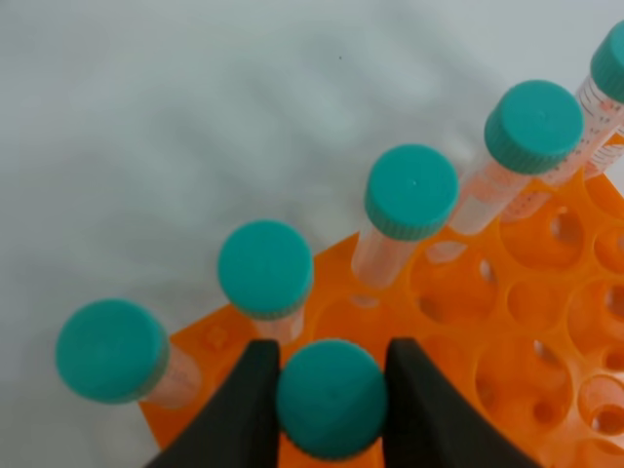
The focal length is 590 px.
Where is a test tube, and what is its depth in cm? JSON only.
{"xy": [331, 398], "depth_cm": 10.8}
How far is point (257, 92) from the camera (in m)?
0.25
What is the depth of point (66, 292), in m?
0.22
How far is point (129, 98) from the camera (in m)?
0.25
